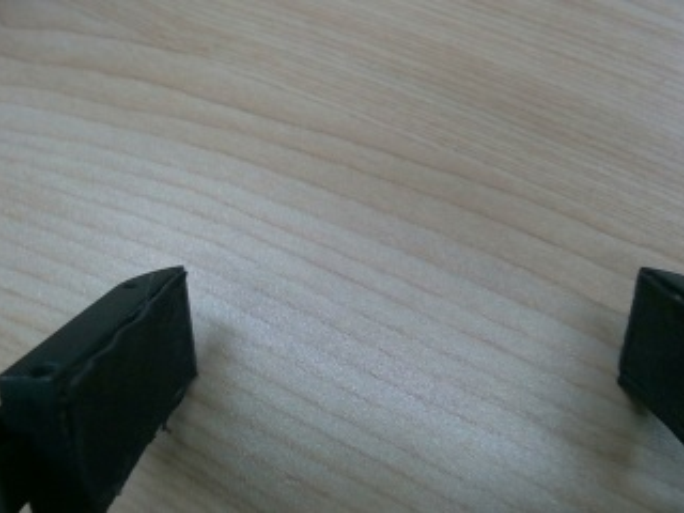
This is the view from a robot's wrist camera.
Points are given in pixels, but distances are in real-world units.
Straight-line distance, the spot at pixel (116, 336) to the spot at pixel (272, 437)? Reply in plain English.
Straight-line distance, the spot at pixel (116, 336) to the spot at pixel (272, 437): 4.3cm.
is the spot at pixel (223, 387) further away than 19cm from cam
no
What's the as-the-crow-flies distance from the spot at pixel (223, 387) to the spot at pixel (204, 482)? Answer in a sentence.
The spot at pixel (223, 387) and the spot at pixel (204, 482) sit about 1.8cm from each other.
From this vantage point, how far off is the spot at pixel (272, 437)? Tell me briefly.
The spot at pixel (272, 437) is at a depth of 9.5cm.
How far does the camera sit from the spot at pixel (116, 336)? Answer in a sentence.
The distance between the lens and the spot at pixel (116, 336) is 6.5cm.
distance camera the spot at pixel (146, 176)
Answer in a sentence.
The distance from the camera to the spot at pixel (146, 176) is 12.2cm.
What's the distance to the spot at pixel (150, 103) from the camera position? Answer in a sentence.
Relative to the camera, the spot at pixel (150, 103) sits at a depth of 13.2cm.
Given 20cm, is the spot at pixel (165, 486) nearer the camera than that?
yes
